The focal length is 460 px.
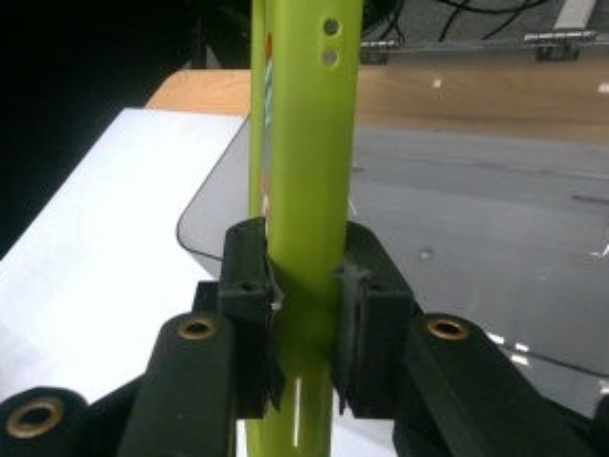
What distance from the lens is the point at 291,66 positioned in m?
0.075

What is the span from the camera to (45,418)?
56mm

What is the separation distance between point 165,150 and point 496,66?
1.097ft

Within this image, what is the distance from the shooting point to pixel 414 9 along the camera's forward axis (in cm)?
169.7

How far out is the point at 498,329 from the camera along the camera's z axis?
27.6 centimetres

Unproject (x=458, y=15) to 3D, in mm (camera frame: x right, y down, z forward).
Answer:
(500, -702, 1579)

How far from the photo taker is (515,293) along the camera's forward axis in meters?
0.285

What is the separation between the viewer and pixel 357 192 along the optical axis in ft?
1.208

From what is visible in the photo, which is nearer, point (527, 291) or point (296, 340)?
point (296, 340)

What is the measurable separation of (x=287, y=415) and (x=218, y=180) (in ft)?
0.702

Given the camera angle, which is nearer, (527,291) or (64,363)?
(527,291)

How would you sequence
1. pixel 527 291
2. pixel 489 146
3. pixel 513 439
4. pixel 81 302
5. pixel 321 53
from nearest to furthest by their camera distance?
pixel 513 439, pixel 321 53, pixel 527 291, pixel 489 146, pixel 81 302

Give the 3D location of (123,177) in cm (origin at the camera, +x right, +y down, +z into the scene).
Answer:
(-20.0, -5.6, 48.7)

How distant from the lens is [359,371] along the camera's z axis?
8.1 centimetres

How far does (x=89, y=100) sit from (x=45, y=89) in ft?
0.428

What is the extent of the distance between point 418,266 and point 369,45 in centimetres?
14.9

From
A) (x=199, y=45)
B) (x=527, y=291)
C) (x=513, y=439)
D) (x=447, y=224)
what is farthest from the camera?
(x=199, y=45)

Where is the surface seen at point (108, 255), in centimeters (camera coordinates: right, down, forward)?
(-18.8, 2.6, 42.1)

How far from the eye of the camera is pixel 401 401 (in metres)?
0.080

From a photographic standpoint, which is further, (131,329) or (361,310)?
(131,329)

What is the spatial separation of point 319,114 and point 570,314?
0.812ft

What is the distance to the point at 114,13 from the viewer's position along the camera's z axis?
45.54 inches

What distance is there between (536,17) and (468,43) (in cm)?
138.6
